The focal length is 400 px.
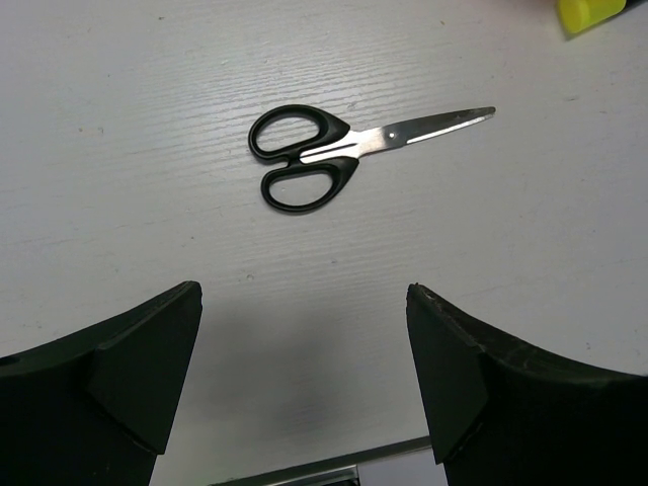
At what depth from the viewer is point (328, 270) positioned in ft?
0.84

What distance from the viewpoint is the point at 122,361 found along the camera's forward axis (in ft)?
0.30

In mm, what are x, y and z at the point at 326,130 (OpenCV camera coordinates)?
(6, -71, 242)

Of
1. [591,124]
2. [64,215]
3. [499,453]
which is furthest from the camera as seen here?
[591,124]

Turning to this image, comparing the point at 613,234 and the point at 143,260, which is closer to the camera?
the point at 143,260

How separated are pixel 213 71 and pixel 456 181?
0.17 meters

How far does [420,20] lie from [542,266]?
17.9 centimetres

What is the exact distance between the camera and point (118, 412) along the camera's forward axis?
90mm

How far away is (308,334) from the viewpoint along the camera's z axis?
0.26m

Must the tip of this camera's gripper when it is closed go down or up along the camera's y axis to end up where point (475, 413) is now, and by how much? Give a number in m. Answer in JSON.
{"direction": "down", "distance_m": 0.019}

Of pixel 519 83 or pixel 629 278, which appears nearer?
pixel 519 83

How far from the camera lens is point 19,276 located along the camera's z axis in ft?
0.78

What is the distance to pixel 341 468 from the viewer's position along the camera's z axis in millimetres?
269

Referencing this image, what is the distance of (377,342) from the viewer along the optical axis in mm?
263

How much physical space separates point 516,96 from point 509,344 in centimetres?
22.3

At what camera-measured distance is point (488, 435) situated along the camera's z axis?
0.08 metres

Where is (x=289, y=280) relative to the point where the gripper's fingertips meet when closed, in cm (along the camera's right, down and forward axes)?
(-1.2, 0.5, 10.4)

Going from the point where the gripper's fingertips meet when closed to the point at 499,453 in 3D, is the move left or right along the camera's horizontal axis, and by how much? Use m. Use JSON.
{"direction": "right", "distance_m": 0.039}

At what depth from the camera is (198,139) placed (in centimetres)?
24.0

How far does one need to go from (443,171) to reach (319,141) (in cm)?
8.3

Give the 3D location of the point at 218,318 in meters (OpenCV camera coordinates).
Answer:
(-0.062, 0.045, 0.252)

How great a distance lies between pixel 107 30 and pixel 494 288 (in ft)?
0.95

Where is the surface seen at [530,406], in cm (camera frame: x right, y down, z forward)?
(3.4, 2.5, 6.2)

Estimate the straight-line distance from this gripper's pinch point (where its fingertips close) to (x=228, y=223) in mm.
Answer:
113

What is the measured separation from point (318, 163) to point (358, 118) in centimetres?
3.8

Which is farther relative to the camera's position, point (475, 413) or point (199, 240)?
point (199, 240)

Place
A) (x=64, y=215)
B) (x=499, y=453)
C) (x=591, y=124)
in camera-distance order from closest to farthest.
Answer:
1. (x=499, y=453)
2. (x=64, y=215)
3. (x=591, y=124)
